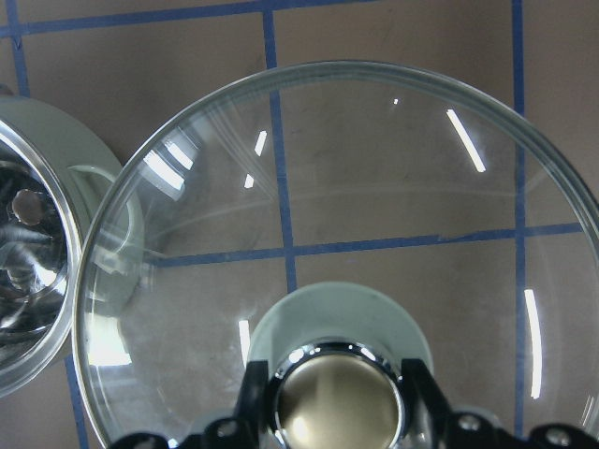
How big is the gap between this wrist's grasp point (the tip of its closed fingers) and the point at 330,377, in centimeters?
3.0

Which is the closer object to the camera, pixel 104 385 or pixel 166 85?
pixel 104 385

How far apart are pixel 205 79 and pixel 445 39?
0.762 ft

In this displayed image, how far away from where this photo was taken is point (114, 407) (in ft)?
0.675

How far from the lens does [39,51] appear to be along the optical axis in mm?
411

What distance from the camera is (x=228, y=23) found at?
0.408 metres

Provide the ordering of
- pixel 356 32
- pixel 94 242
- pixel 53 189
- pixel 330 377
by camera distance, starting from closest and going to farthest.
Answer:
pixel 330 377 < pixel 94 242 < pixel 53 189 < pixel 356 32

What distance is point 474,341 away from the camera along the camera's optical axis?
0.443 metres

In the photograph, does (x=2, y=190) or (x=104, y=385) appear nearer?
(x=104, y=385)

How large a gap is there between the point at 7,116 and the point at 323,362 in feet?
0.955

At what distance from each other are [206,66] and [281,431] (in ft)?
1.191

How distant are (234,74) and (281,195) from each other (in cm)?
13.3

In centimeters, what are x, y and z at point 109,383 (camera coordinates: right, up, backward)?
(-9.4, -7.8, -20.7)

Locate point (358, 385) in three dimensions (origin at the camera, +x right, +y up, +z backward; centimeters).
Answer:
(1.6, -5.0, -13.2)

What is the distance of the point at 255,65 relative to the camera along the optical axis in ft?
1.357

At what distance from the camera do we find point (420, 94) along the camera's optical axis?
7.66 inches

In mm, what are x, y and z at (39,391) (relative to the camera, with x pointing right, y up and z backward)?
(-287, -184, -464)

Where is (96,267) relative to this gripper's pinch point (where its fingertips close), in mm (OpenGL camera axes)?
(-107, 39, -40)

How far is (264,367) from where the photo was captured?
5.86 inches

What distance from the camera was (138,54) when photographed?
1.351 ft

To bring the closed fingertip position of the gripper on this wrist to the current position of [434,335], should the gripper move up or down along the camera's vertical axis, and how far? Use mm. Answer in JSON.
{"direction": "down", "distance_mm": 57}

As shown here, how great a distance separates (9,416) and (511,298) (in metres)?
0.550

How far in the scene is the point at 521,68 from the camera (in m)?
0.414

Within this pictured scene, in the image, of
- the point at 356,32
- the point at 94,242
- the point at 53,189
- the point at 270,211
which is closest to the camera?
the point at 94,242

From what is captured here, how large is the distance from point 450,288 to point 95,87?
404 millimetres

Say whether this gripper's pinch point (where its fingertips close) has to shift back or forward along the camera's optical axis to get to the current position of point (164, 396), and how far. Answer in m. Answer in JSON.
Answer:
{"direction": "forward", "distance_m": 0.069}
